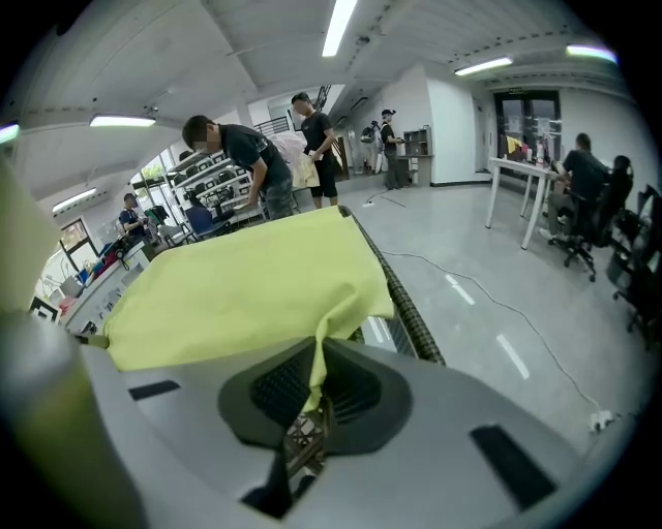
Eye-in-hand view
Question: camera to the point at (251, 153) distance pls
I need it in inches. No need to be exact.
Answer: approx. 32 in

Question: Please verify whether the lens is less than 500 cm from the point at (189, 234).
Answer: yes

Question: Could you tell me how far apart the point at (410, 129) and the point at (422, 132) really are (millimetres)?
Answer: approx. 461 mm

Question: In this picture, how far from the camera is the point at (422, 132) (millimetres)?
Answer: approx. 2349 mm

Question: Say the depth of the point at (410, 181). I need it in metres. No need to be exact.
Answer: approx. 3.23 m

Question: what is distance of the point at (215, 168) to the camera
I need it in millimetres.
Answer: approx. 2589 mm

